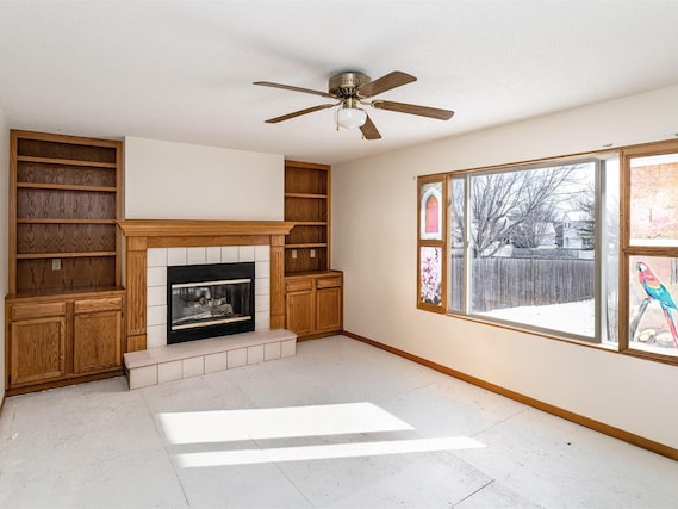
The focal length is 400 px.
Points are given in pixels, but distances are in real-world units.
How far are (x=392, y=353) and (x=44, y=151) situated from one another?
4.55 m

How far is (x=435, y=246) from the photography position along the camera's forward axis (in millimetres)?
4400

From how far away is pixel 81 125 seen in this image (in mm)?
3841

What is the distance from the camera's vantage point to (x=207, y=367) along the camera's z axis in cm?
430

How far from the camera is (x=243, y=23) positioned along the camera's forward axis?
6.33 ft

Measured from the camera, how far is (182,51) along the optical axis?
2254mm

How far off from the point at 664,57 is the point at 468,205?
204cm

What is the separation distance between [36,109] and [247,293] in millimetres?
2730

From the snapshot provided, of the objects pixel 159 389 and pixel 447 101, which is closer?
pixel 447 101

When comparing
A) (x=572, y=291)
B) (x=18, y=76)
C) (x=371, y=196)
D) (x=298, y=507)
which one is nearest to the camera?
(x=298, y=507)

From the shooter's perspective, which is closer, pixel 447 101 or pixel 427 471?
pixel 427 471

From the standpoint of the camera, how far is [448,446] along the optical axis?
9.19 feet

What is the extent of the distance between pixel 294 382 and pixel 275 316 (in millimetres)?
1315

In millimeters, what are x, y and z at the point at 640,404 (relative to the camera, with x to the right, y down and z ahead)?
(2163, 1077, 2781)

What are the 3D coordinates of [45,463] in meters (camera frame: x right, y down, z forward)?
(-1.91, 1.37, 2.65)

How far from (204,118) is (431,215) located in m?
2.55

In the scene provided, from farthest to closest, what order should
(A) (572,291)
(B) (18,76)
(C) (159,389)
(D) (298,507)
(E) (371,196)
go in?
(E) (371,196), (C) (159,389), (A) (572,291), (B) (18,76), (D) (298,507)

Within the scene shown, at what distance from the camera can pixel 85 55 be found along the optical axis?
7.63ft

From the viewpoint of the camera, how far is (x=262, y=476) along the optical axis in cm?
249

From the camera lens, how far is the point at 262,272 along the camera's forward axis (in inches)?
202

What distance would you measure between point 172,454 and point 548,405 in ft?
9.79

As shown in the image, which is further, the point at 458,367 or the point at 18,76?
the point at 458,367

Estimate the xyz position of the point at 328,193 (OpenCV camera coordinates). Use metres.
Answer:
(-0.16, -0.93, 6.12)
